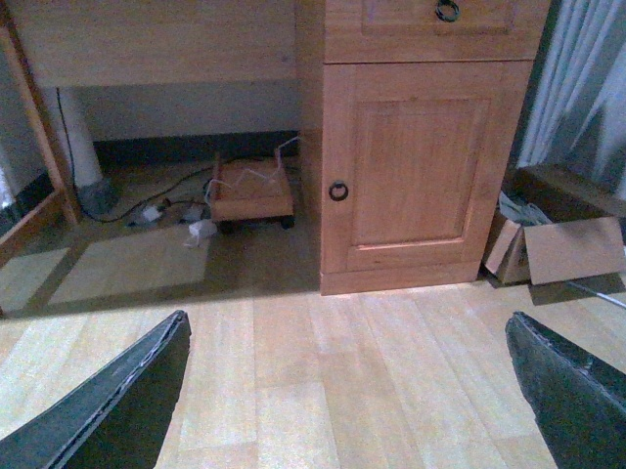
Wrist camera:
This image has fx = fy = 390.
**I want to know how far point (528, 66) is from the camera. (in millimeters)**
Approx. 749 mm

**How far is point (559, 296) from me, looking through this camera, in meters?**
Approx. 0.950 m

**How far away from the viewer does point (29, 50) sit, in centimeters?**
Approx. 106.9 cm

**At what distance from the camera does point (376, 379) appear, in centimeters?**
Approx. 75.6 cm

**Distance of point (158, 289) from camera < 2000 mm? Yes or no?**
Yes

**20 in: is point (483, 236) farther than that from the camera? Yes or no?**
Yes

